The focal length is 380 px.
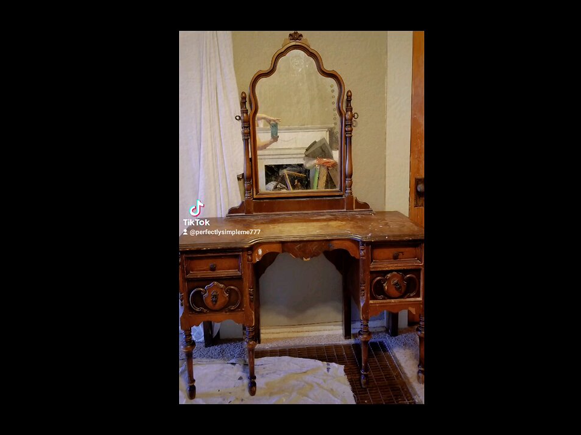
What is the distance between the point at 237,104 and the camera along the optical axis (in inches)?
84.9

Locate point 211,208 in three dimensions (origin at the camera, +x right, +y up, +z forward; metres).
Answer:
(-0.47, 0.05, 2.25)

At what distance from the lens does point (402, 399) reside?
180 centimetres

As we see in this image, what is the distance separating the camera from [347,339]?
2.39 meters

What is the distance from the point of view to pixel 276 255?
2316 mm

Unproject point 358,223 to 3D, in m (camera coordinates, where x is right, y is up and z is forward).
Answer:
(0.36, -0.03, 1.97)

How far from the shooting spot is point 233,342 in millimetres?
2391

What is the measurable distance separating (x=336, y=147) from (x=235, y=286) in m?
0.99

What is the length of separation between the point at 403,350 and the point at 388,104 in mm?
1476

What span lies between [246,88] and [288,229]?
88cm

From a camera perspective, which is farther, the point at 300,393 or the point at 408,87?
the point at 408,87

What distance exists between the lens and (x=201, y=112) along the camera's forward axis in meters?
2.17

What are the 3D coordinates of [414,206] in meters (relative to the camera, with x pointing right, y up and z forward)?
(0.78, 0.07, 2.35)

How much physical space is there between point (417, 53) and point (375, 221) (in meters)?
1.03

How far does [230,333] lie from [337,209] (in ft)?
3.49

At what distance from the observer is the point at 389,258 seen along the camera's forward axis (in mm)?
1774

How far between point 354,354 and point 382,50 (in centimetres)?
180

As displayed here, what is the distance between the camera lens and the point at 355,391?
1883 millimetres

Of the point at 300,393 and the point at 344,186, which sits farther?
the point at 344,186

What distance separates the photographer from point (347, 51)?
2171 millimetres
